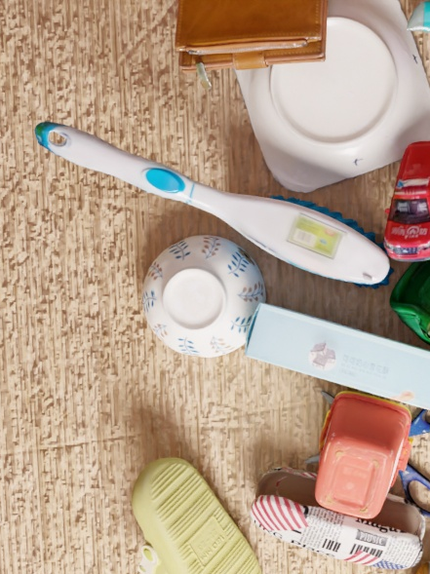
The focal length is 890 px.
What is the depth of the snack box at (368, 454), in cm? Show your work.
Edge pixels: (378, 397), (345, 515)
Real size ≈ 10.7 cm
Apparent size = √((378 - 345)² + (515 - 397)²) = 123 px
Depth = focal length · real size / apparent size = 890 · 10.7 / 123 = 77.4 cm
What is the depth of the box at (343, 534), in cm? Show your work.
Edge pixels: (253, 499), (422, 552)
Real size ≈ 16.1 cm
Apparent size = √((422 - 253)² + (552 - 499)²) = 177 px
Depth = focal length · real size / apparent size = 890 · 16.1 / 177 = 81.0 cm
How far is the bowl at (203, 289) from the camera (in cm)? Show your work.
Edge pixels: (141, 296), (265, 296)
Real size ≈ 11.2 cm
Apparent size = 265 - 141 = 124 px
Depth = focal length · real size / apparent size = 890 · 11.2 / 124 = 80.4 cm
